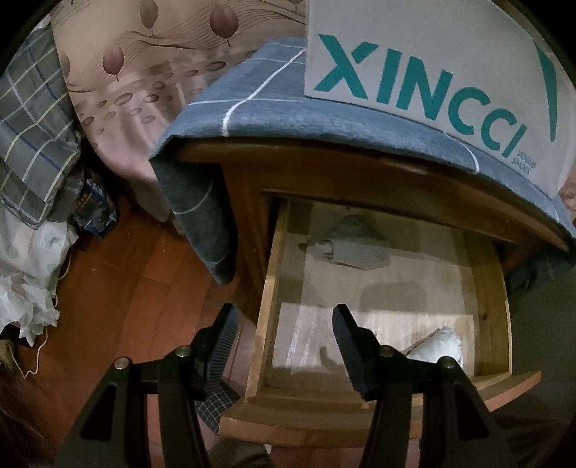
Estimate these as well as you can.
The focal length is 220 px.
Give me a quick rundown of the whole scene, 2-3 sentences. A wooden piece of furniture with a blue cloth on top has its drawer pulled open, with a couple of small crumpled items inside. A white box with big printed letters sits on the cloth, and fabric and a white plastic bag are off to the left above a reddish-brown floor. Two pairs of black gripper fingers reach in from the bottom.
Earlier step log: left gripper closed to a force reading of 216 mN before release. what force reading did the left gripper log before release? The left gripper logged 216 mN before release.
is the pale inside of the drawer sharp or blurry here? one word Sharp
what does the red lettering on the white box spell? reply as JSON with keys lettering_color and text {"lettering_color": "teal, not red", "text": "XINCCI"}
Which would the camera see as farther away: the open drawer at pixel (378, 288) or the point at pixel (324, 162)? the open drawer
